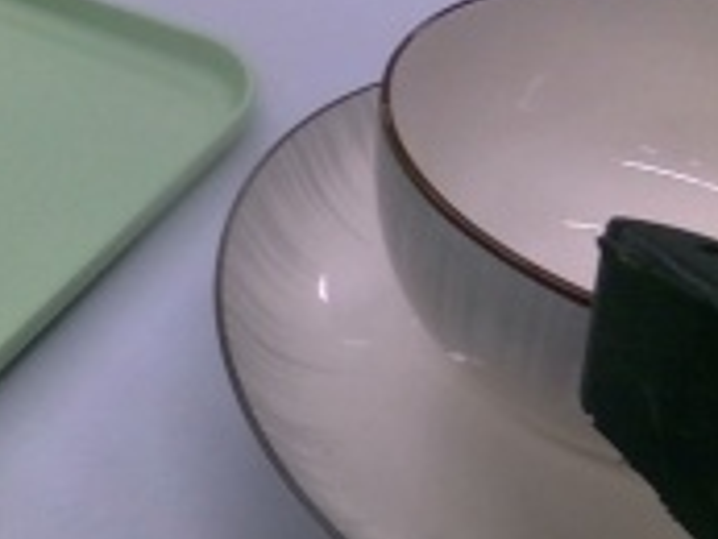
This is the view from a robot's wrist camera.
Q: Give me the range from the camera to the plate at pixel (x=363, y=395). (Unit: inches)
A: 8.3 inches
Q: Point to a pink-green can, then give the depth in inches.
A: not in this picture
